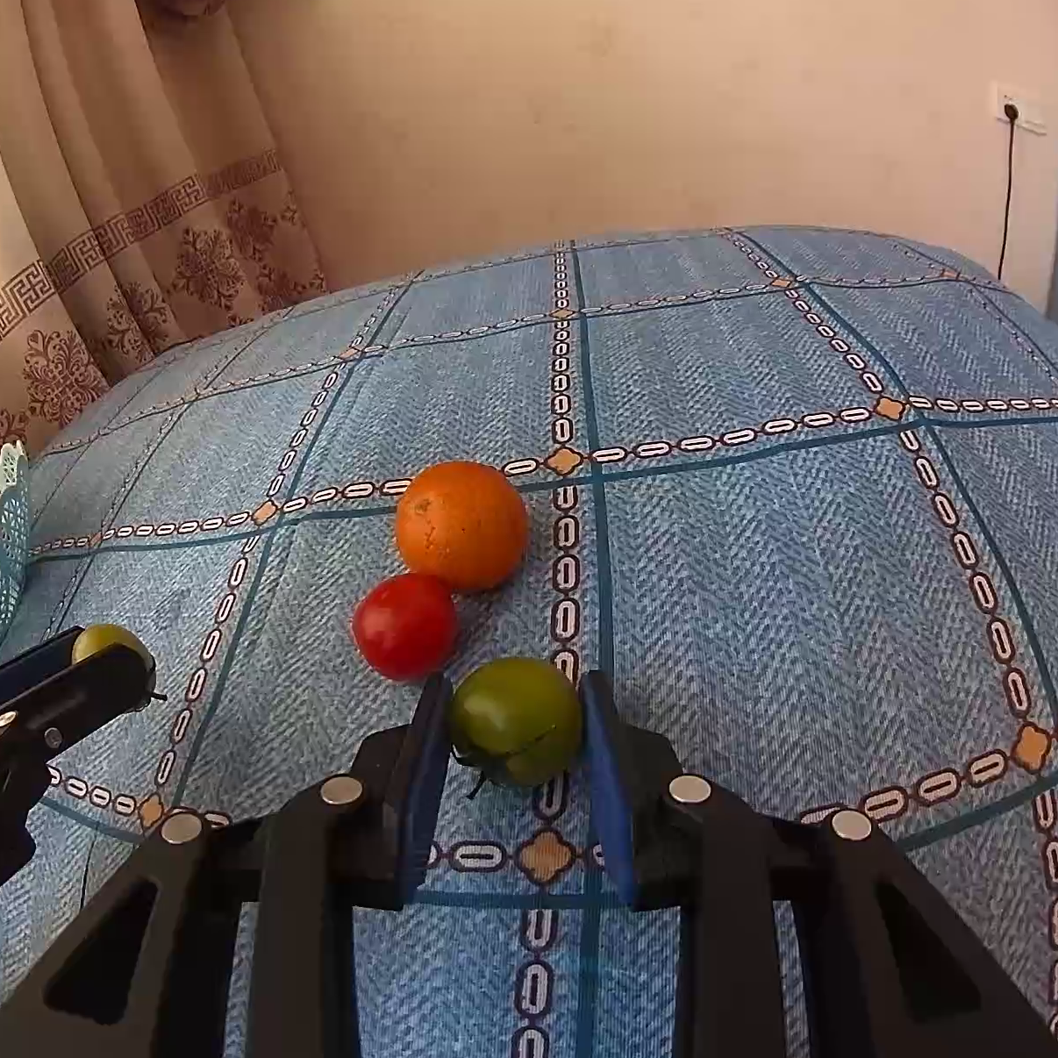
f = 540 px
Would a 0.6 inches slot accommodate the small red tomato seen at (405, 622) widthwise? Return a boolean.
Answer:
false
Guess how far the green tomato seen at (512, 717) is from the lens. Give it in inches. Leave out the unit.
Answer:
4
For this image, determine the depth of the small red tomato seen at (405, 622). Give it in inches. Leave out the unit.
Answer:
5
